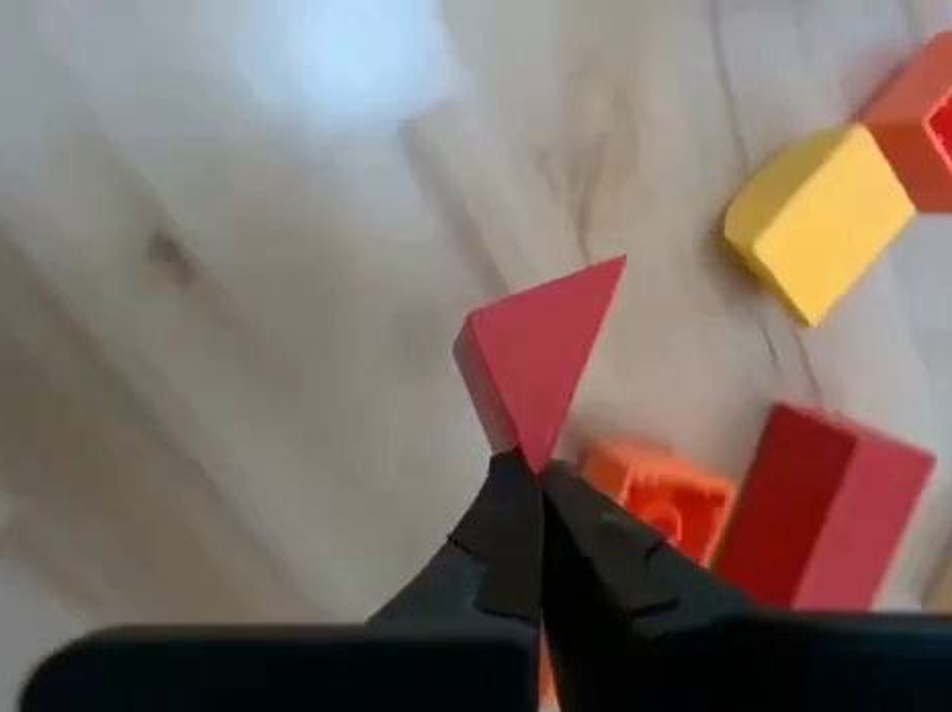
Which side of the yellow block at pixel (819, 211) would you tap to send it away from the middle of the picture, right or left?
left
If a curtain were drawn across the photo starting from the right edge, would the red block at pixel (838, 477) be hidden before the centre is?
yes
